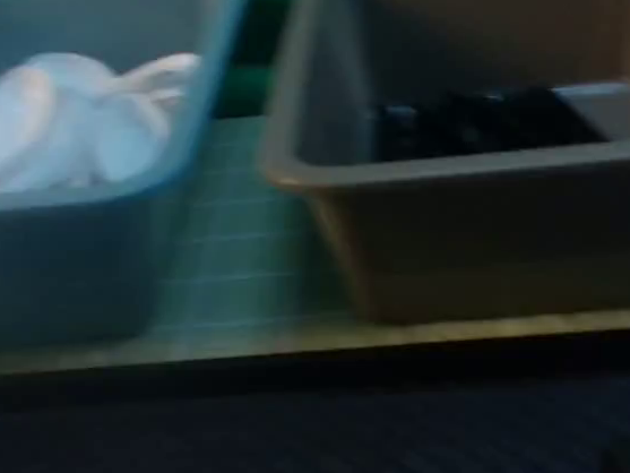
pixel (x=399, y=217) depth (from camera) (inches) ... 13.9
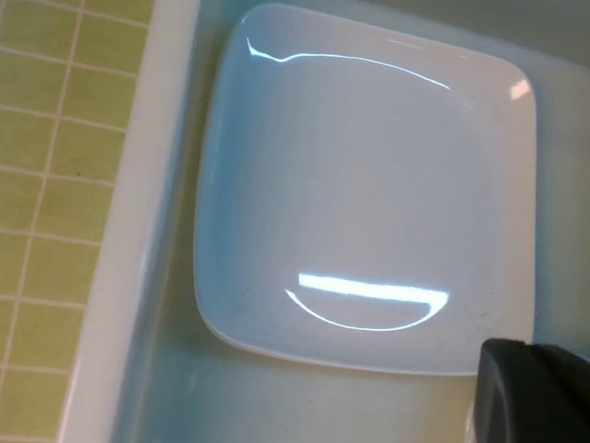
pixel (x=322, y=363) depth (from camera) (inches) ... 14.7
